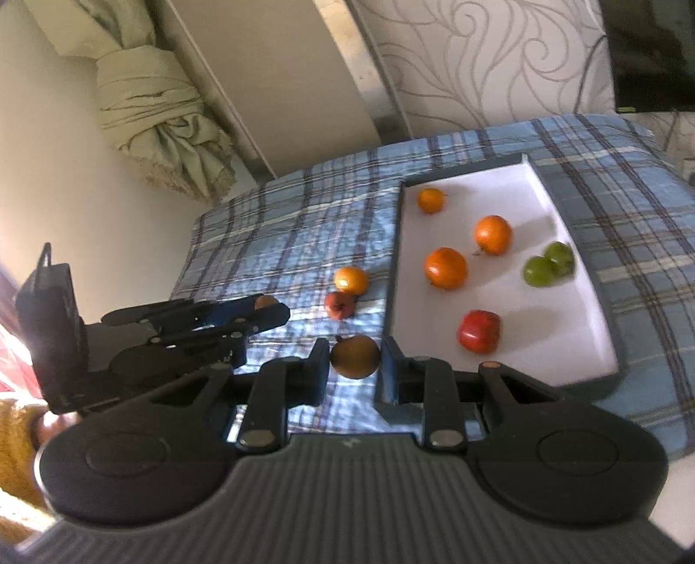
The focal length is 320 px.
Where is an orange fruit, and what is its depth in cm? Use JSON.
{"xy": [445, 267], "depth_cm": 28.2}
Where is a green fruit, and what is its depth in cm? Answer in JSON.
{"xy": [539, 275], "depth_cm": 24.5}
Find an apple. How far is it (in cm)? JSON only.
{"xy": [478, 333], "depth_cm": 22.3}
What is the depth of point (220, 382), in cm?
7.8
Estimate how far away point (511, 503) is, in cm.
3.7
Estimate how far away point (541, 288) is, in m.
0.25
